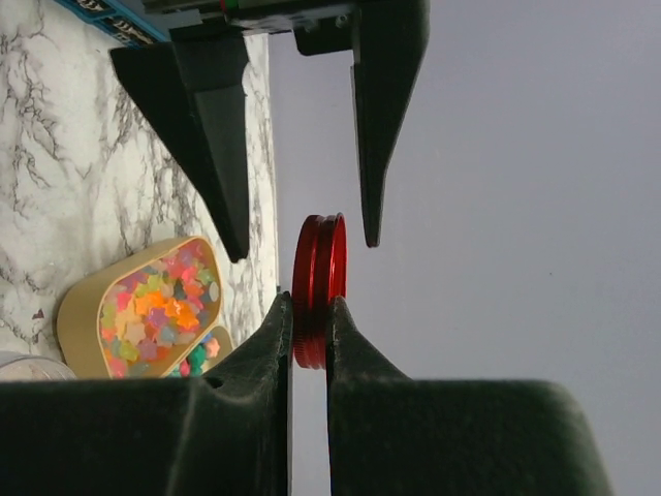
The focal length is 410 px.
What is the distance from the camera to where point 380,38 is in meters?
0.120

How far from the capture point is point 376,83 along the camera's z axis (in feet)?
0.411

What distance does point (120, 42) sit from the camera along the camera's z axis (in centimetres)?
39.3

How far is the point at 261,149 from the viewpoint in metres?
0.746

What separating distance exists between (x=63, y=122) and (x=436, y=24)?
26.72 inches

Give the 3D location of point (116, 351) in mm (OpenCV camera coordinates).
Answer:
(-187, 87, 346)

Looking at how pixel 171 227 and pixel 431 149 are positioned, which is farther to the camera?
pixel 431 149

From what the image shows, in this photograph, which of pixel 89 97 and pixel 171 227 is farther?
pixel 171 227

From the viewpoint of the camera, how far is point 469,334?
72.0 centimetres

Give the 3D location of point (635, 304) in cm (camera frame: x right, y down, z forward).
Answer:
(49.6, 8.8, 65.7)

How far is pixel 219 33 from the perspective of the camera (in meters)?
0.148

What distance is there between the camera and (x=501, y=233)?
71.2cm

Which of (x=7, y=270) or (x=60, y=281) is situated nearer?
(x=7, y=270)

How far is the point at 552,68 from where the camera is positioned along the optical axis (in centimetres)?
69.8

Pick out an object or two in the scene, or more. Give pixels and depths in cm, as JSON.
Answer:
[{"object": "lid", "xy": [318, 284], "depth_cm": 13.7}]

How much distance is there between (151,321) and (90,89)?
217 millimetres

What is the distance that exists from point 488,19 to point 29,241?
787mm

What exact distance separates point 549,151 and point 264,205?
51.1 cm
